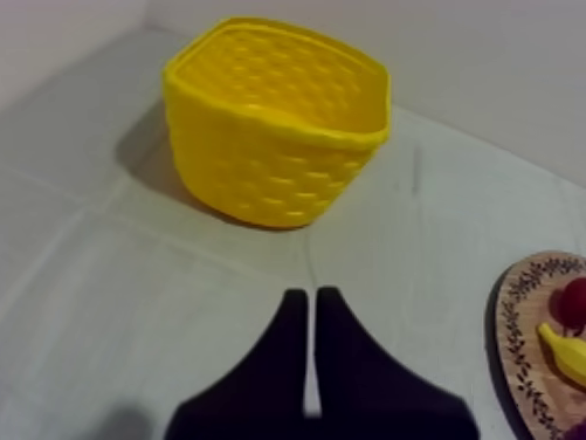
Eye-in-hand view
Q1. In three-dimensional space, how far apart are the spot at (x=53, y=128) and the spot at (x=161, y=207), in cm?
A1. 18.3cm

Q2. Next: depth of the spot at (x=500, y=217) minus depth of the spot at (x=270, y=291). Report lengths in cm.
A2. 17.1cm

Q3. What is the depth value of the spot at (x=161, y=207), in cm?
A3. 40.3cm

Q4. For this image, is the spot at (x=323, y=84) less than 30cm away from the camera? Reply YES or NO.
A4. NO

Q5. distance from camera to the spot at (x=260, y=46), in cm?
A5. 50.0cm

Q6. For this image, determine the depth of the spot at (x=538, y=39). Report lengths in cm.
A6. 56.2cm

